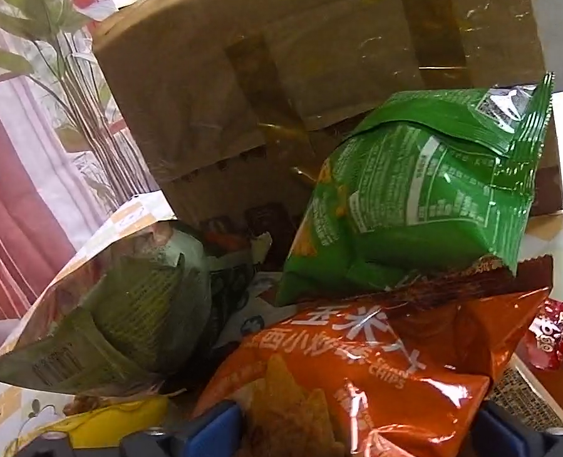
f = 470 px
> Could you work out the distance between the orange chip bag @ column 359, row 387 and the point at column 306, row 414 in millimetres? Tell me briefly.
I'd say 15 millimeters.
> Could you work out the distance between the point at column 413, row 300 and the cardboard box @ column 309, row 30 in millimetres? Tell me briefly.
I'd say 185 millimeters.
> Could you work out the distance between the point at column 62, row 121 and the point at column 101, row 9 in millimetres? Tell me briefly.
I'd say 273 millimeters.
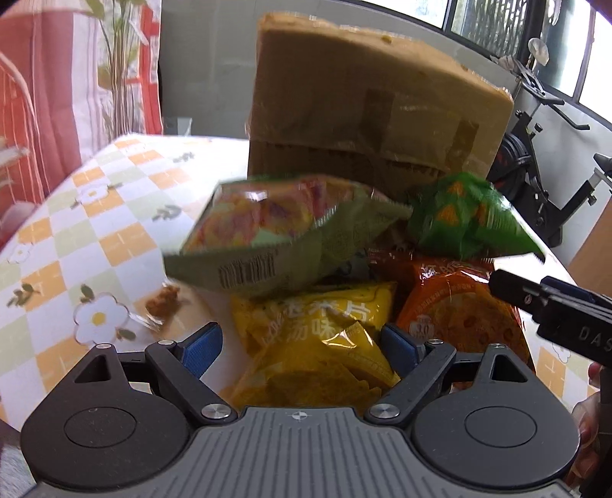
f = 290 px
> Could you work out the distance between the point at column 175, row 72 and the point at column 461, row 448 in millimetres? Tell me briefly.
I'd say 1608 millimeters.
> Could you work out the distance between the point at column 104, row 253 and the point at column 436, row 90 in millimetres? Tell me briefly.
I'd say 380 millimeters.
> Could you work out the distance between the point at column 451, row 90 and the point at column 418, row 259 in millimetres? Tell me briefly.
I'd say 182 millimeters.
